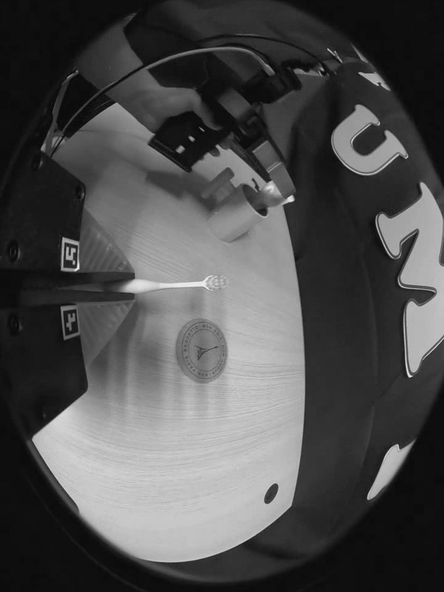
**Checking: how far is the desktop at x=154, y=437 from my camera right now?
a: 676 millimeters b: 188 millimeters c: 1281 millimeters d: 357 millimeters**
b: 188 millimeters

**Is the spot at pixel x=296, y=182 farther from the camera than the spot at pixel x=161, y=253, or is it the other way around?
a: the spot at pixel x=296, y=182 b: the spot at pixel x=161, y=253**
a: the spot at pixel x=296, y=182

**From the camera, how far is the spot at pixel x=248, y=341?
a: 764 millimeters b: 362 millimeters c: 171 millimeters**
b: 362 millimeters

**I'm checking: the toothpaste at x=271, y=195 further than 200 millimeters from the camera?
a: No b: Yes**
b: Yes

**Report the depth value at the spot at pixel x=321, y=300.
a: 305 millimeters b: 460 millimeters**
b: 460 millimeters

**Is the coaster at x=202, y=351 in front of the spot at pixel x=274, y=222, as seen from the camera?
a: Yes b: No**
a: Yes

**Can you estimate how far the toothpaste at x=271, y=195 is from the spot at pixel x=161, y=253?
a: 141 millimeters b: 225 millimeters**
b: 225 millimeters

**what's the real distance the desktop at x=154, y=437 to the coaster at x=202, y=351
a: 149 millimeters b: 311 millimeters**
a: 149 millimeters

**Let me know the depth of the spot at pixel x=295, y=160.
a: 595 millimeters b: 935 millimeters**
a: 595 millimeters

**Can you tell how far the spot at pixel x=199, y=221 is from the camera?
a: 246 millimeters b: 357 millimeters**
b: 357 millimeters

